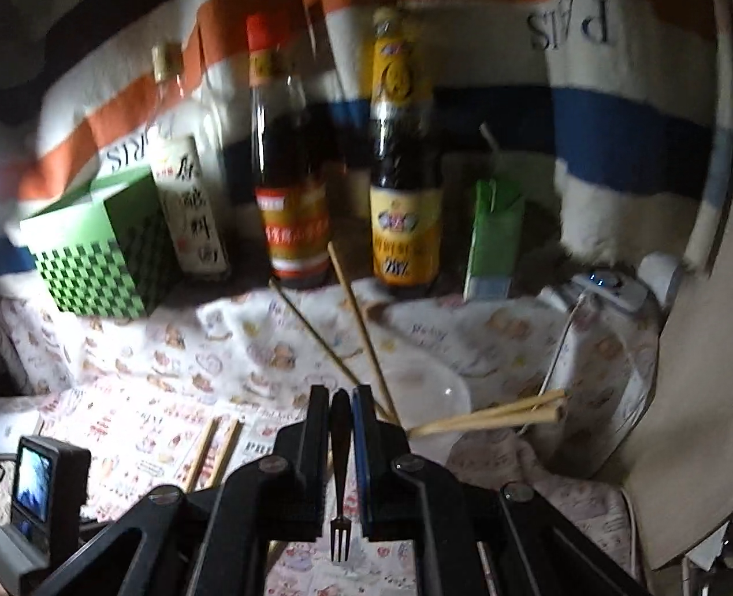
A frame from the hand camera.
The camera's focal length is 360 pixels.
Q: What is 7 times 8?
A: 56
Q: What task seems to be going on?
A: The gripper seems to be picking up or moving a small fork.
Q: which one is more distant the surface at 133,388 or the point near 428,399
Answer in a sentence.
A: Of the surface at 133,388 and the point near 428,399, the one farther from the camera is the surface at 133,388.
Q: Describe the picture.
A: A black gripper holds a small dark fork over a patterned cloth with wooden sticks on it, with three bottles, a green checkered box and a green carton behind.
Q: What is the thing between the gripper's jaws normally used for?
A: It is normally used for picking up food to eat.
Q: How far is the point near 428,399 located from the surface at 305,271, in millimeters? Answer in a sentence.
A: As the crow flies, the point near 428,399 to the surface at 305,271 is 164 mm.
